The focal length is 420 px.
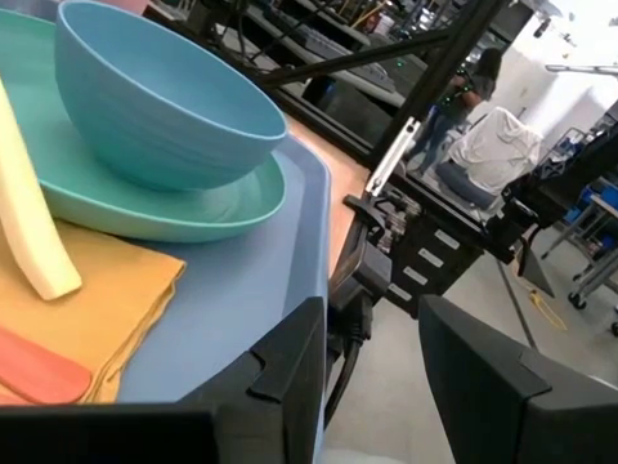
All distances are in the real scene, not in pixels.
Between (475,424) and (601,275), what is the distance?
4955mm

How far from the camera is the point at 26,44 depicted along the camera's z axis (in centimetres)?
32.4

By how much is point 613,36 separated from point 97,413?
18.160 feet

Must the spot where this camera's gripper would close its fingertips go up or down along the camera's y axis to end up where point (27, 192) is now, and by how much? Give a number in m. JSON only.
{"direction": "up", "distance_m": 0.037}

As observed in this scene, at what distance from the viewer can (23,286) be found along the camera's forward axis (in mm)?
179

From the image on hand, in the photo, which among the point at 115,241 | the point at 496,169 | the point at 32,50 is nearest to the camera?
the point at 115,241

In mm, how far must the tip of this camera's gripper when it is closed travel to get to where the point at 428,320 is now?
18

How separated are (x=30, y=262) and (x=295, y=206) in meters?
0.254

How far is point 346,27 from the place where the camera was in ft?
4.449

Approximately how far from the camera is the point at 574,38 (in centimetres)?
436.9

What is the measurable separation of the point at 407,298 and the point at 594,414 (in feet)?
2.326

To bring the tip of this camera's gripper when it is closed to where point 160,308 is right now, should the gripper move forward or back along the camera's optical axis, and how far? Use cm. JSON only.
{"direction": "forward", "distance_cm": 9.6}

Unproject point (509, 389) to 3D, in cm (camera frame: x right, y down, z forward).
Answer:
(3.0, 2.4, 6.1)

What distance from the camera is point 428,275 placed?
70.8 cm

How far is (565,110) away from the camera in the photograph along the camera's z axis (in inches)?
182.18

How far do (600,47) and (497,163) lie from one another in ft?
8.003

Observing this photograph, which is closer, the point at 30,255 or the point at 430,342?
the point at 430,342

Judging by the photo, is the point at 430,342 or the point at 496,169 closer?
the point at 430,342

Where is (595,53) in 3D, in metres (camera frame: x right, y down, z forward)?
(3.031, -1.888, 4.241)

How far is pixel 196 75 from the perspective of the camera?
1.095 ft

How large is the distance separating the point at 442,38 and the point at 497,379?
0.624 metres

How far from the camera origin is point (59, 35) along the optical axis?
8.78 inches

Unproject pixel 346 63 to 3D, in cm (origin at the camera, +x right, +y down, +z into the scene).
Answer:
(5.8, -25.5, 63.3)

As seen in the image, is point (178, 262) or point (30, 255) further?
point (178, 262)

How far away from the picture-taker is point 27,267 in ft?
0.574

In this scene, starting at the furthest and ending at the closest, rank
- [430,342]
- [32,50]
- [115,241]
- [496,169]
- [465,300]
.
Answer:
[496,169] → [465,300] → [32,50] → [115,241] → [430,342]

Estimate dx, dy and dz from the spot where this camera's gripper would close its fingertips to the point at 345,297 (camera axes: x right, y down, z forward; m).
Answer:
(0.009, 0.022, 0.163)
